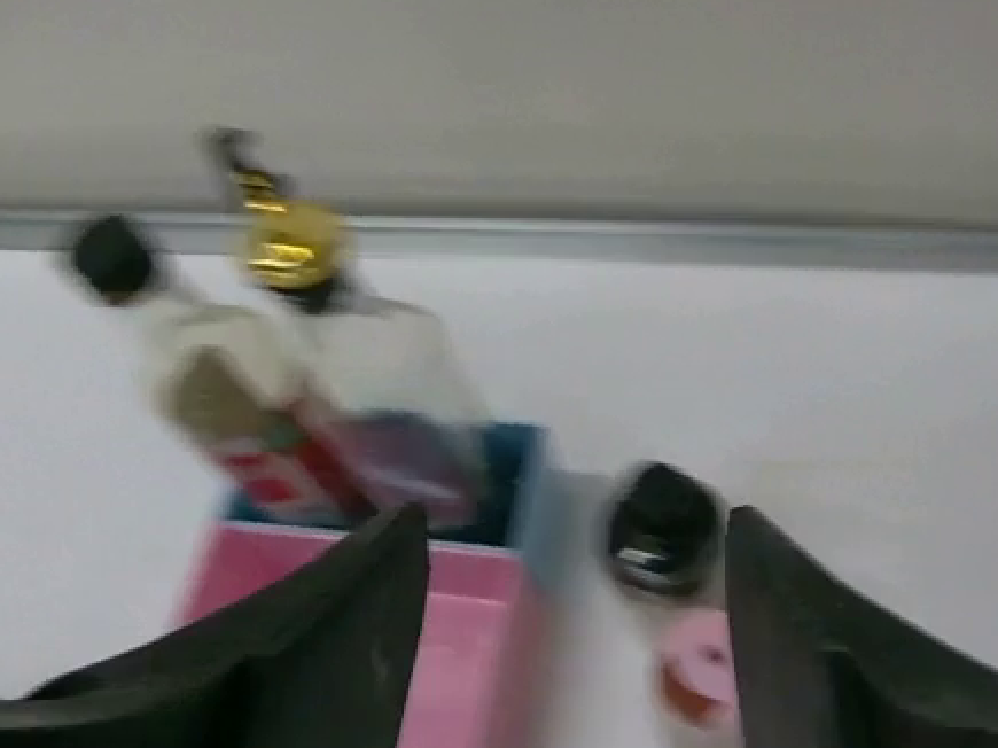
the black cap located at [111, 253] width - 26 millimetres.
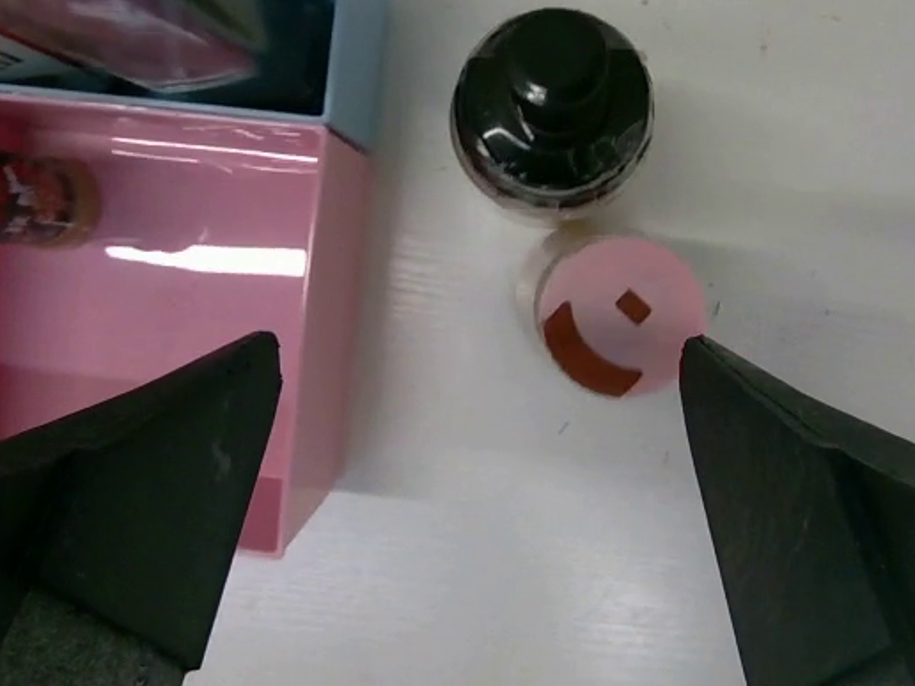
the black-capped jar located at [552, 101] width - 59 millimetres.
